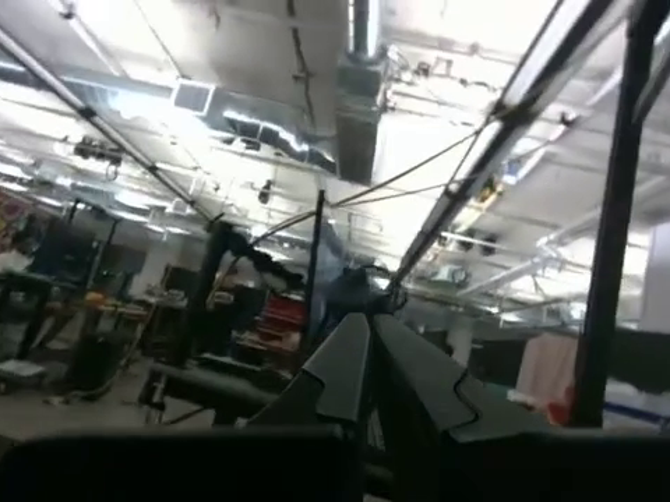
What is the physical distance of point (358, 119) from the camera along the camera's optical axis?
124.27 inches

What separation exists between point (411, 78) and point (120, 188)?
3856 millimetres

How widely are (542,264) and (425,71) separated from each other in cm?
251.2

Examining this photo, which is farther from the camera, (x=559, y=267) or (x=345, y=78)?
(x=559, y=267)

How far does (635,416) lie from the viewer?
7.333 feet

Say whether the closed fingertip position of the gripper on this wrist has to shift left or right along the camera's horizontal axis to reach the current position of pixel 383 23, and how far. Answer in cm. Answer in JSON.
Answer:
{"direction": "right", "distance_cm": 25.0}

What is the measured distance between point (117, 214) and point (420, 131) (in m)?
3.727

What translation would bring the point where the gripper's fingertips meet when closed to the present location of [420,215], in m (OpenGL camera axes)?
(0.790, 0.352, -4.133)

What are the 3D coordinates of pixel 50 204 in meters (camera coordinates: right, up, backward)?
(-3.372, 0.554, -5.293)

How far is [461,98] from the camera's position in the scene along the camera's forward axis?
286.0cm

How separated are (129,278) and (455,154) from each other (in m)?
3.744

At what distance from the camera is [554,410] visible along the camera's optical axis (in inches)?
102.24

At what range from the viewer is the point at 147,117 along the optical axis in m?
3.832

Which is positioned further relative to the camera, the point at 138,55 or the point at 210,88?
the point at 210,88

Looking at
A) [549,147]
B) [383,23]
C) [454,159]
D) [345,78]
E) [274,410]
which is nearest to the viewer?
[274,410]

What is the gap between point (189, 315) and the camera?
114.5cm

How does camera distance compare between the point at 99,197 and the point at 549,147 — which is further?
the point at 99,197

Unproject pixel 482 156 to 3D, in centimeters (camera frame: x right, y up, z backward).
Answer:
(99.4, 63.7, -307.0)

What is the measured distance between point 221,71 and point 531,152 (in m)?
2.255

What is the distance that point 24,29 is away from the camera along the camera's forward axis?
3.082 m

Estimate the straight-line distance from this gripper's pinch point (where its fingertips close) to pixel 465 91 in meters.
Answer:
2.991

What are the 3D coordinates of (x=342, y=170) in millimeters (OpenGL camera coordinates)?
(63, 693, -3925)

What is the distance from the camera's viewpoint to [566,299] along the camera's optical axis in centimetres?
446.8

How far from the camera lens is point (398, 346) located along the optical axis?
8.6cm

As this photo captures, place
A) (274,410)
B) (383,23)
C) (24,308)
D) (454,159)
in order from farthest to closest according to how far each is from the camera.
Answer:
(24,308) → (454,159) → (383,23) → (274,410)

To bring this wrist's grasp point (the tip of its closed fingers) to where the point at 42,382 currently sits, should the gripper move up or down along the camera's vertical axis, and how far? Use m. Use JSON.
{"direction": "down", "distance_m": 1.123}

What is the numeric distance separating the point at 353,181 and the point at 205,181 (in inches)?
72.35
